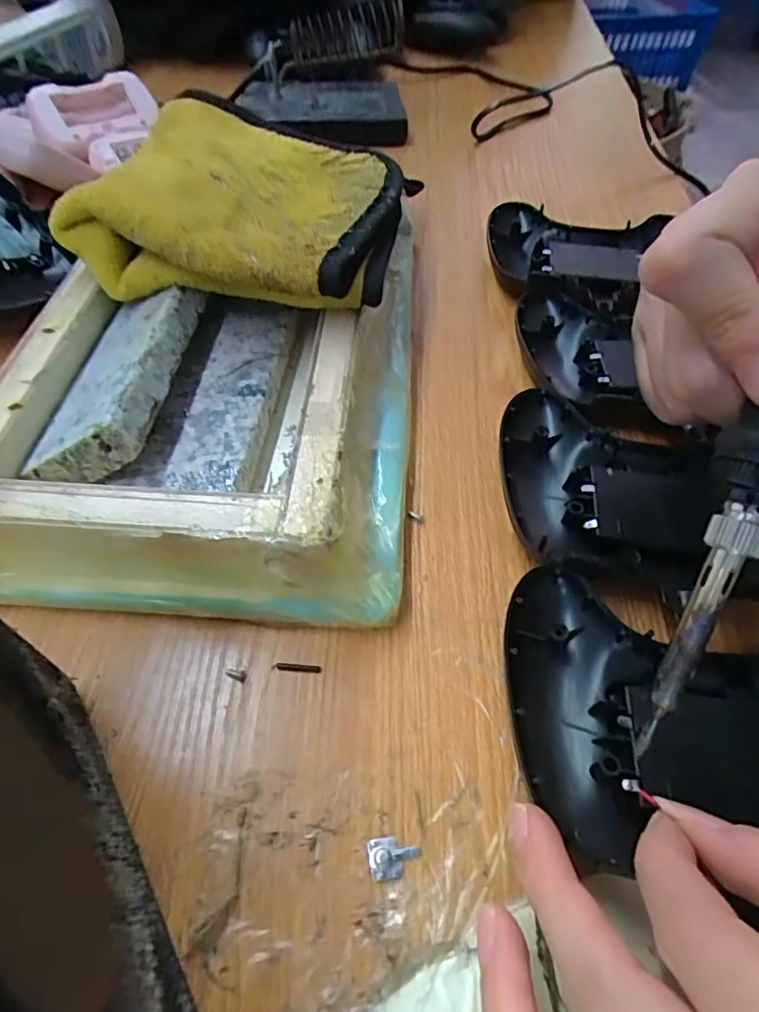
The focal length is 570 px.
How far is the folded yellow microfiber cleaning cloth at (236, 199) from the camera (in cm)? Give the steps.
Edge pixels: (61, 196), (379, 305)
Actual size ~ 16.4 cm
Size in pixels = sqrt((379 - 61)**2 + (305 - 196)**2) = 336 px
Depth = focal length * actual size / size in pixels = 570 * 16.4 / 336 = 27.8 cm
